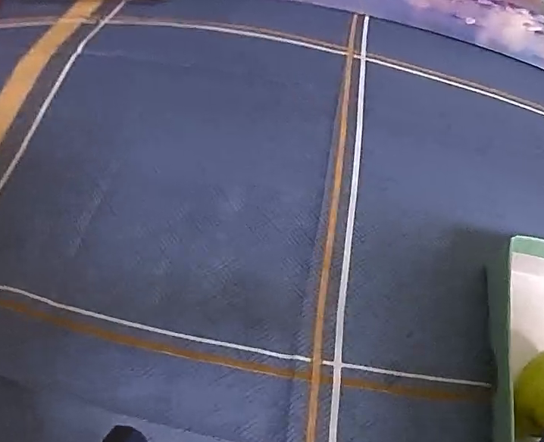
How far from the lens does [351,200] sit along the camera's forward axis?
0.246 metres

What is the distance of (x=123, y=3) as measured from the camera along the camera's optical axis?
0.341m

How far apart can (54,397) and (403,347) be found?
161 millimetres

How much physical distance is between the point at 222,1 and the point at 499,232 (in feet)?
0.899

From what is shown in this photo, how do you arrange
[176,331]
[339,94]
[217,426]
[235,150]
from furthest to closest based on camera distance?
[339,94], [235,150], [176,331], [217,426]

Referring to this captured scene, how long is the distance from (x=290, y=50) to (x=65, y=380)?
25.1 centimetres

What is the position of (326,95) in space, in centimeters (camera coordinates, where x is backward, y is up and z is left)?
(-28.8, 8.0, -3.3)

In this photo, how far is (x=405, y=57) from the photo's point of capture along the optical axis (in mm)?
326

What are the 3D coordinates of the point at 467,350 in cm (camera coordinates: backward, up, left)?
(-20.6, -6.2, -9.5)

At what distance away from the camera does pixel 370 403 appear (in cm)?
18.9

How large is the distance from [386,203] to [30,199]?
0.195 meters

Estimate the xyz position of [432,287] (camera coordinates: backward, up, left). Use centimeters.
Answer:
(-22.2, -3.3, -8.0)

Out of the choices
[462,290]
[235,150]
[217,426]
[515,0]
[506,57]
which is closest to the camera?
[217,426]

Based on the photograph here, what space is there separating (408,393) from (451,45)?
0.947 feet

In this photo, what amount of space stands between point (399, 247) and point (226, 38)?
19.5 centimetres

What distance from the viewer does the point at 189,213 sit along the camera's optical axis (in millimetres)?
233

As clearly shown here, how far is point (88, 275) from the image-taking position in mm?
210

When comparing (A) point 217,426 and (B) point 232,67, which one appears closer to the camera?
(A) point 217,426

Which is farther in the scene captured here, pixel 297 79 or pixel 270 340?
pixel 297 79

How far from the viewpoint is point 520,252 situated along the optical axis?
8.53 inches

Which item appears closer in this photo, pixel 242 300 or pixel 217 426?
pixel 217 426

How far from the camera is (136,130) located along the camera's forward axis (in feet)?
0.858

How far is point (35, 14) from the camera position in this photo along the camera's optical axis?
333 millimetres
